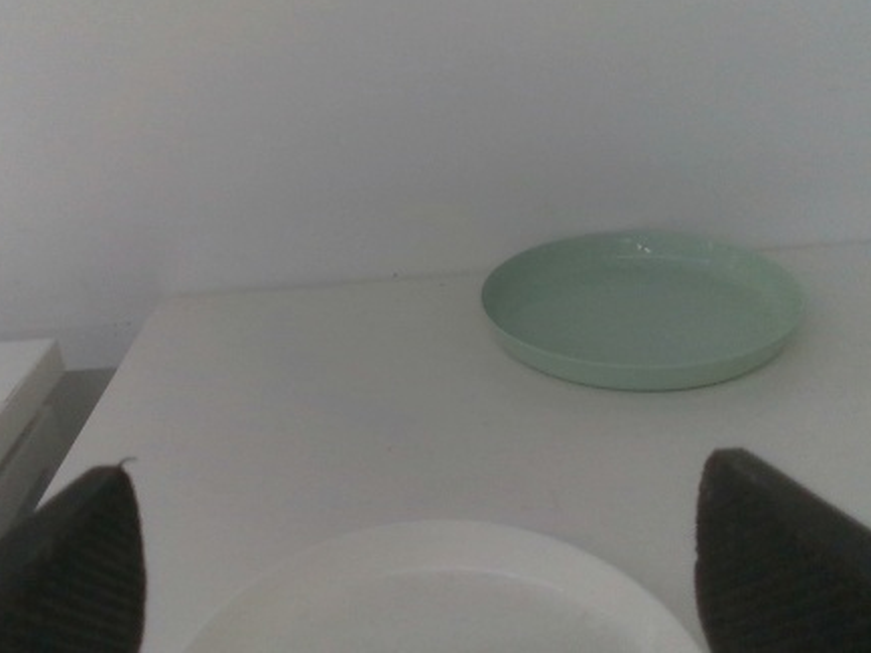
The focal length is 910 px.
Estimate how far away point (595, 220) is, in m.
0.636
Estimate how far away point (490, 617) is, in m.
0.351
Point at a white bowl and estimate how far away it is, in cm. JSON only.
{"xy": [432, 587], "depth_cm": 36.9}
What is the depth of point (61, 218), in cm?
63.9
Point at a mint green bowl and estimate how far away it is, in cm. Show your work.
Pixel: (644, 305)
Endpoints: (484, 311), (803, 311)
Size in the image = 803 - 484 = 319 px
Real size ≈ 18.1 cm
Depth = focal length × real size / size in the image = 910 × 18.1 / 319 = 51.6 cm
